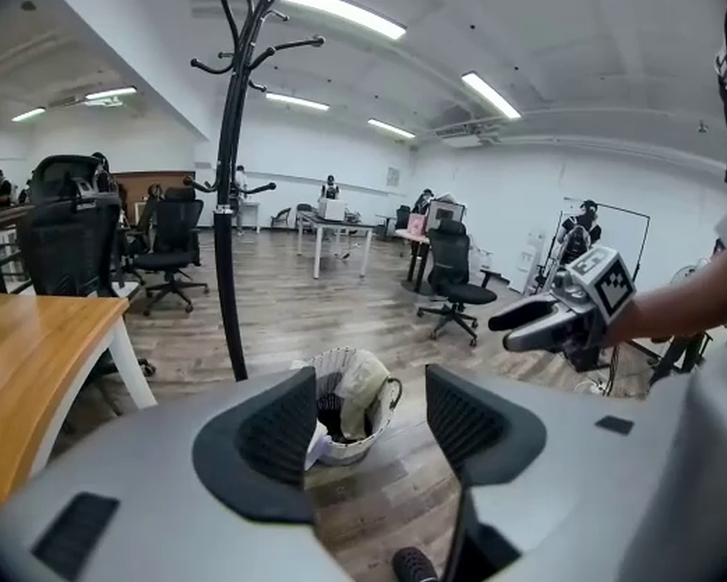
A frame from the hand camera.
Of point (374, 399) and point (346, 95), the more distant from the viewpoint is point (346, 95).
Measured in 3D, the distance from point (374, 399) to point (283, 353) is 0.8 metres.
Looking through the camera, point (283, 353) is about 1.4 metres away.
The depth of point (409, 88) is 2.8 metres.
